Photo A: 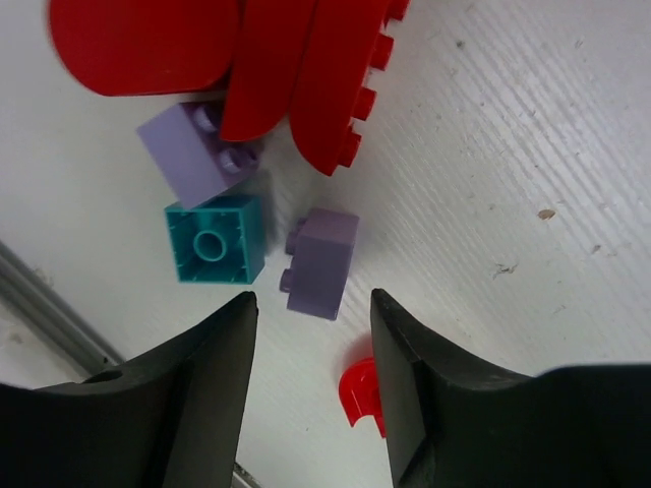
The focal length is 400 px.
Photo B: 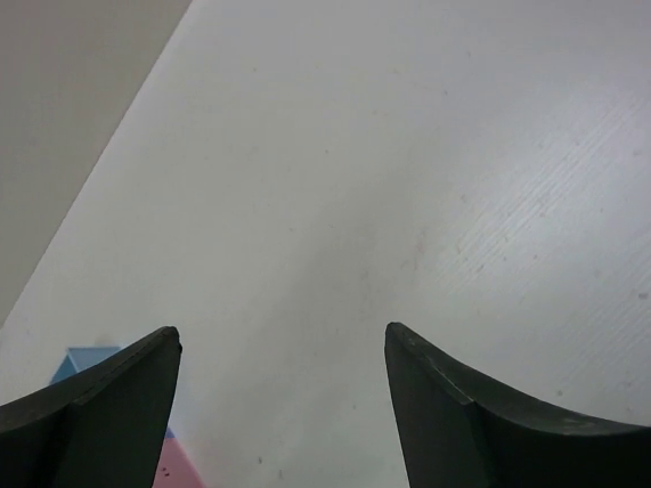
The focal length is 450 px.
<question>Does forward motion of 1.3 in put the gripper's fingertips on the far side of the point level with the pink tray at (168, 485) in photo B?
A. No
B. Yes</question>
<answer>A</answer>
